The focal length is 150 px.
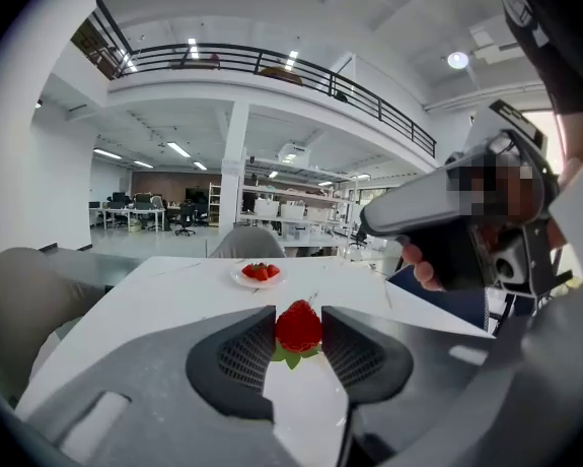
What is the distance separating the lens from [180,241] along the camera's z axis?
12.562ft

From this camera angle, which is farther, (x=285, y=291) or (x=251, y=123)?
(x=251, y=123)

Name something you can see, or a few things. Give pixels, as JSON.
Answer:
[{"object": "red strawberry", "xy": [297, 327]}]

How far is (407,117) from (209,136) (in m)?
5.141

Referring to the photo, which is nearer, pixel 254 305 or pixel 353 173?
pixel 254 305

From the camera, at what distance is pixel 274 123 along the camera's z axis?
2710 mm

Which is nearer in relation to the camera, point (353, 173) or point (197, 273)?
point (197, 273)

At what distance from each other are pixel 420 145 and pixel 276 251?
5109mm

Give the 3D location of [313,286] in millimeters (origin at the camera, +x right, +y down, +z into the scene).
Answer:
(55, 133, 367)

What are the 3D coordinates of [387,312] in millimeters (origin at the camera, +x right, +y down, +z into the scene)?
(198, 165, 263)

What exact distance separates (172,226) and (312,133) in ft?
19.689

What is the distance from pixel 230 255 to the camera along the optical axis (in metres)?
0.770

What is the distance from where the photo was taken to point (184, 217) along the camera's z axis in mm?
4262

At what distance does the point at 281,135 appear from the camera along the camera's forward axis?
10.601ft

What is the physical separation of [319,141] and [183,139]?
143.43 inches

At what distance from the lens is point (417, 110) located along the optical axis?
3.053 meters

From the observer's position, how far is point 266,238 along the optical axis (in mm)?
791

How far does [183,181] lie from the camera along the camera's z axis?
18.811ft
